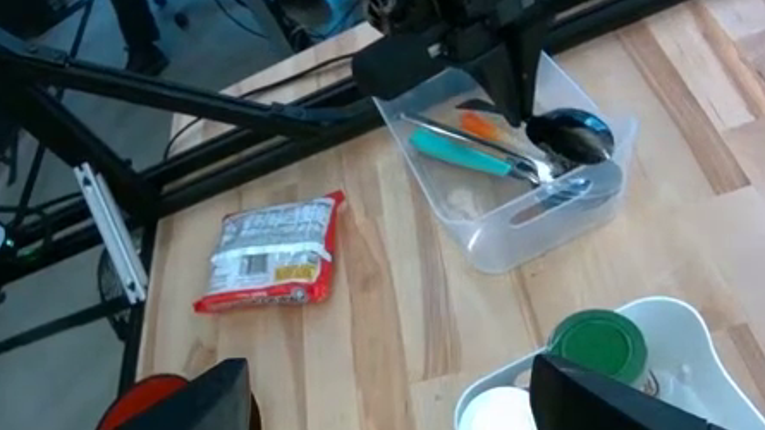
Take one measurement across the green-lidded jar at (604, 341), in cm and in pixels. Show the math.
Actual span ≈ 4.1 cm
Endpoints: (559, 324), (647, 357)
Span in the image = sqrt((647 - 559)^2 + (357 - 324)^2) = 94 px
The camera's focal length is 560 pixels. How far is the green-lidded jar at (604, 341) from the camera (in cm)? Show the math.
Distance = focal length * actual span / span in the image = 560 * 4.1 / 94 = 24.4 cm
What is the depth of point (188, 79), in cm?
237.8
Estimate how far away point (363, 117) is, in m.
0.564
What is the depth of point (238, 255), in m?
0.510
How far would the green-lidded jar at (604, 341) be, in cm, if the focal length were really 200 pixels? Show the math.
Distance = focal length * actual span / span in the image = 200 * 4.1 / 94 = 8.7 cm
